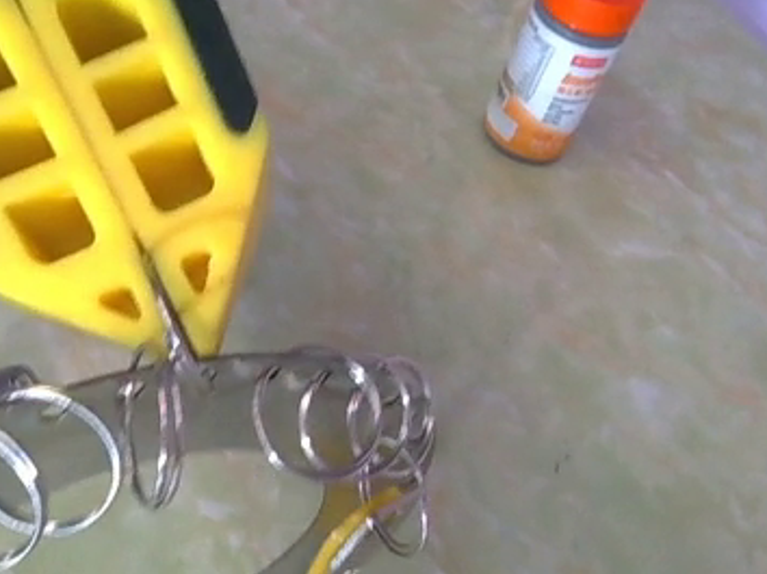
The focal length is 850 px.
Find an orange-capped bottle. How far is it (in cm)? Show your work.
Position in the image: (588, 7)
Opposite edges: (520, 36), (601, 77)
Size in the image = sqrt((601 - 520)^2 + (77 - 36)^2) = 91 px
Real size ≈ 4.8 cm
Distance = focal length * real size / size in the image = 850 * 4.8 / 91 = 44.8 cm
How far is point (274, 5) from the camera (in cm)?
53.9
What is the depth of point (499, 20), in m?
0.591
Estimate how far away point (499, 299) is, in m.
0.422
